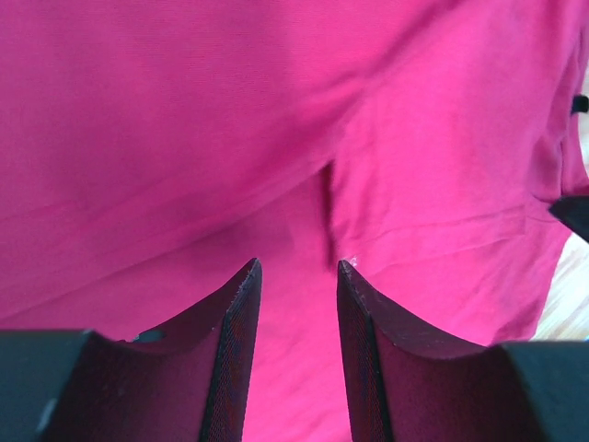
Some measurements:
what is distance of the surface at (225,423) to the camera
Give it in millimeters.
80 millimeters

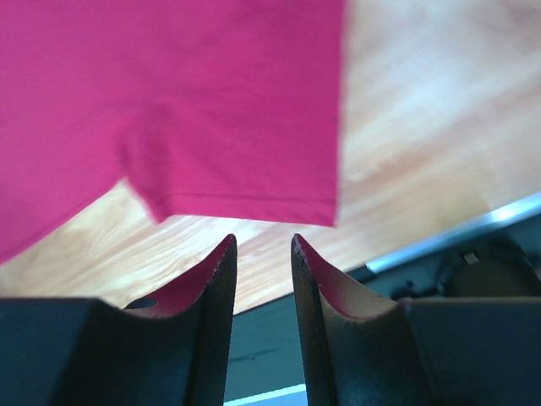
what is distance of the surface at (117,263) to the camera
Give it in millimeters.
344 millimeters

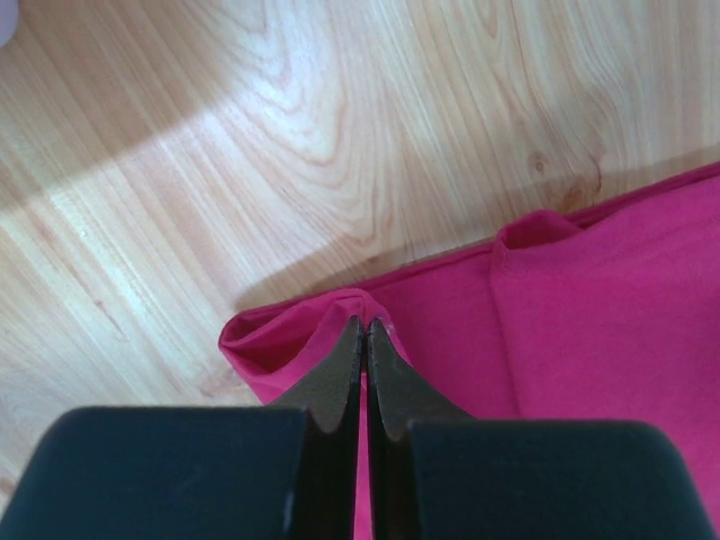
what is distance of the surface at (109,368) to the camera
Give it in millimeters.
217 millimeters

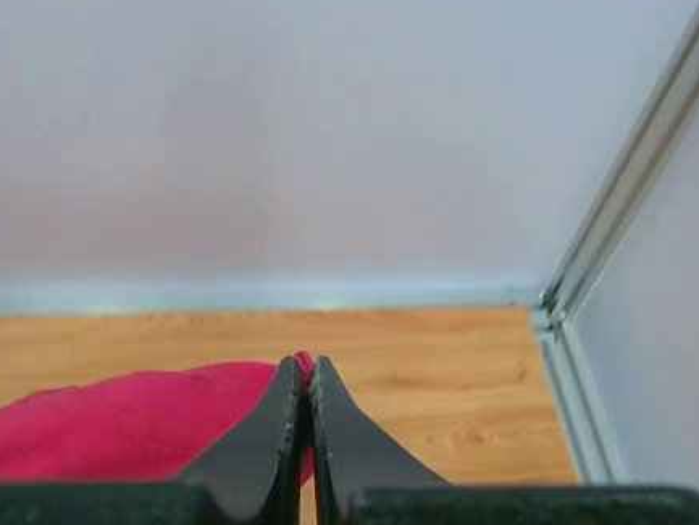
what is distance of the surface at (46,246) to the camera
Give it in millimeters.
602 millimeters

